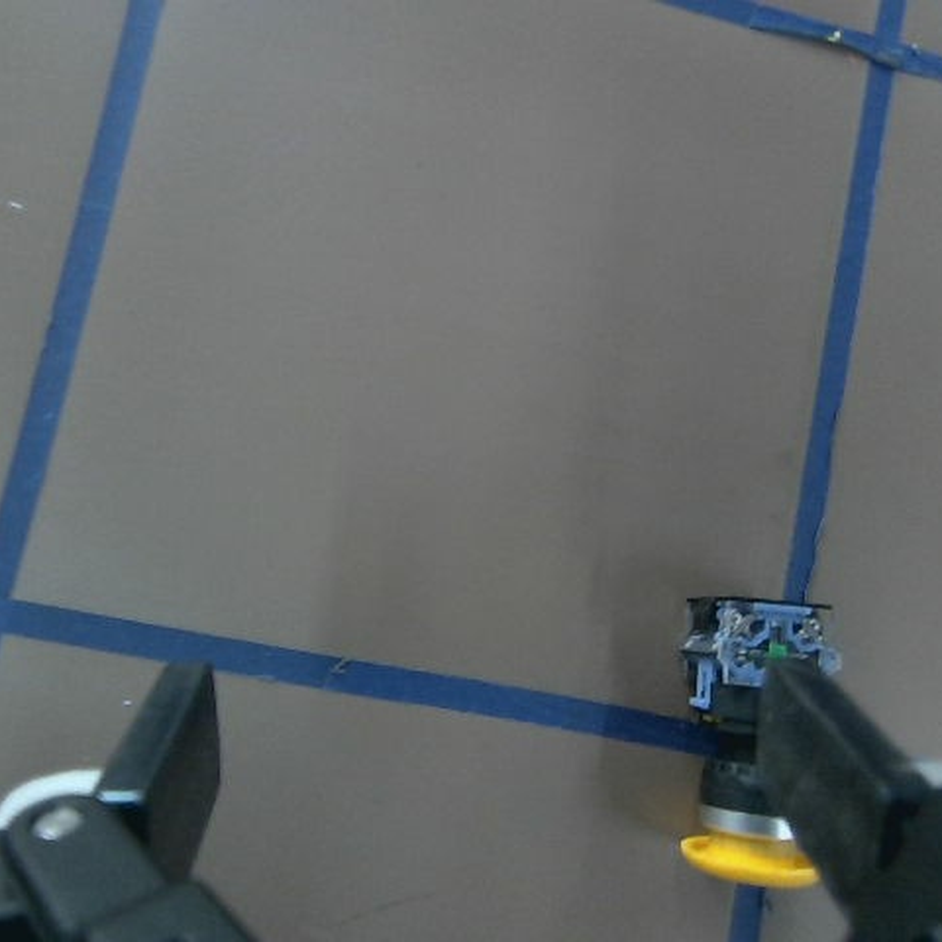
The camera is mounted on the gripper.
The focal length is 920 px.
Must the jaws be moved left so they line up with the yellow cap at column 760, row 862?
No.
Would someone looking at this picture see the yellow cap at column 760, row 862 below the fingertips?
Yes.
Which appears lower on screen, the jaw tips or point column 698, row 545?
The jaw tips.
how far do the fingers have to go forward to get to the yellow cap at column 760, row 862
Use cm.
8.3 cm.
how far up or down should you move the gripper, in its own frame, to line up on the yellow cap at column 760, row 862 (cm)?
Down: 9.1 cm.
